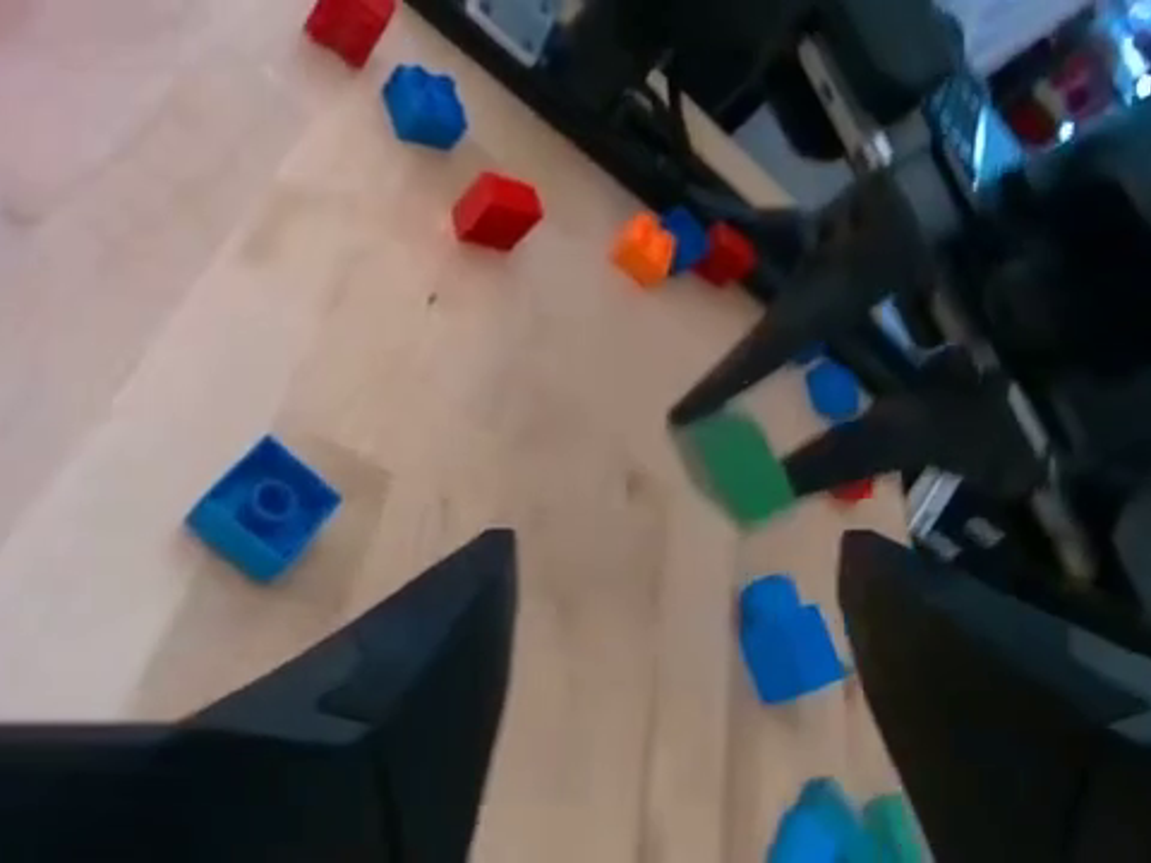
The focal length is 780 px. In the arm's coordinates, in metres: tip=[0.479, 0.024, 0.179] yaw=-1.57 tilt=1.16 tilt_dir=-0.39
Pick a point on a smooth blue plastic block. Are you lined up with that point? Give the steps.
Smooth blue plastic block: pixel (262, 514)
Spot straight below the gripper: (216, 805)
Error right in the picture ≈ -0.018 m, ignoring height (the point only appears right of the landing spot because of the viewpoint)
Error up in the picture ≈ 0.076 m
Picture right, in the arm's axes = (cos(yaw), sin(yaw)) = (cos(-1.57), sin(-1.57)) = (0.001, -1.000)
Picture up, in the arm's axes = (-sin(yaw), cos(yaw)) = (1.000, 0.001)
Move = error right × picture right + error up × picture up = -0.018 × (0.001, -1.000) + 0.076 × (1.000, 0.001) = (0.076, 0.018) m
New position = tip + move = (0.479, 0.024) + (0.076, 0.018) = (0.555, 0.042) m
Distance to move = √(0.076² + 0.018²) = 0.078 m
Lined up (within 0.02 m)? 0.078 ≥ 0.02, so no
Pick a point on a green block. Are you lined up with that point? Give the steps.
Green block: pixel (734, 471)
Spot straight below the gripper: (216, 805)
Error right in the picture ≈ 0.066 m
Error up in the picture ≈ 0.069 m
Picture right, in the arm's axes = (cos(yaw), sin(yaw)) = (cos(-1.57), sin(-1.57)) = (0.001, -1.000)
Picture up, in the arm's axes = (-sin(yaw), cos(yaw)) = (1.000, 0.001)
Move = error right × picture right + error up × picture up = 0.066 × (0.001, -1.000) + 0.069 × (1.000, 0.001) = (0.069, -0.066) m
New position = tip + move = (0.479, 0.024) + (0.069, -0.066) = (0.548, -0.042) m
Distance to move = √(0.069² + (-0.066)²) = 0.095 m
Lined up (within 0.02 m)? 0.095 ≥ 0.02, so no
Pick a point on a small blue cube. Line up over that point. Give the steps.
Small blue cube: pixel (682, 224)
Spot straight below the gripper: (216, 805)
Error right in the picture ≈ 0.168 m
Error up in the picture ≈ 0.363 m
Picture right, in the arm's axes = (cos(yaw), sin(yaw)) = (cos(-1.57), sin(-1.57)) = (0.001, -1.000)
Picture up, in the arm's axes = (-sin(yaw), cos(yaw)) = (1.000, 0.001)
Move = error right × picture right + error up × picture up = 0.168 × (0.001, -1.000) + 0.363 × (1.000, 0.001) = (0.363, -0.168) m
New position = tip + move = (0.479, 0.024) + (0.363, -0.168) = (0.842, -0.144) m
Distance to move = √(0.363² + (-0.168)²) = 0.400 m
Lined up before moving (within 0.02 m)? 0.400 ≥ 0.02, so no
